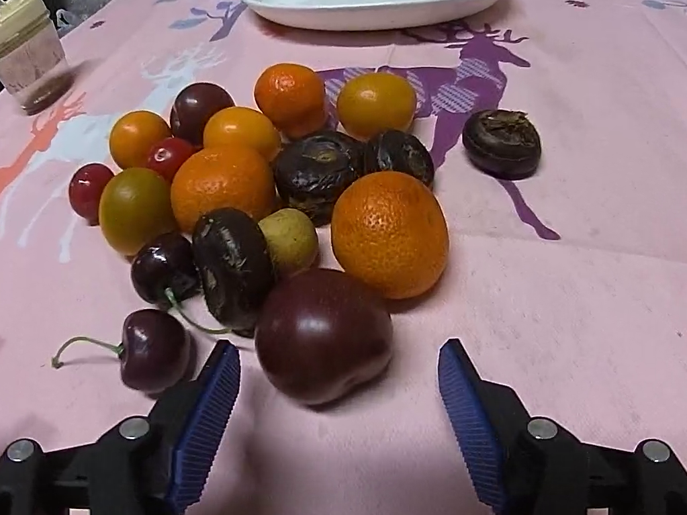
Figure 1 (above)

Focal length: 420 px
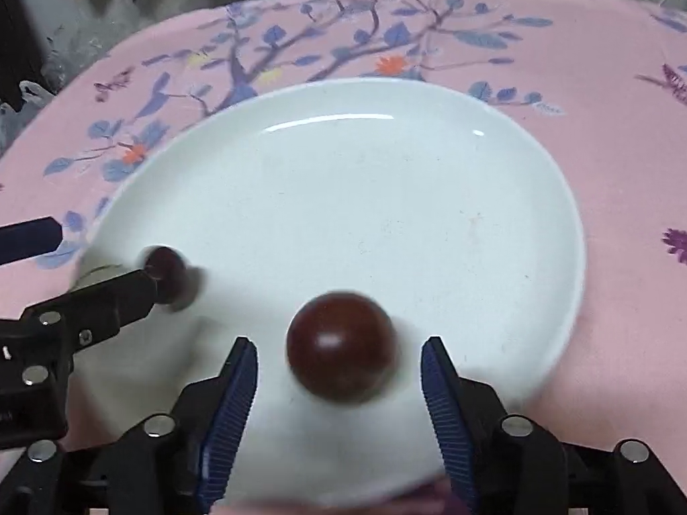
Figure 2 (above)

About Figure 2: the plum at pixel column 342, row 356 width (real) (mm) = 41
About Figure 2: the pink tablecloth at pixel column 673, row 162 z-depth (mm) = 203
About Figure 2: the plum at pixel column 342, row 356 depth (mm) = 137
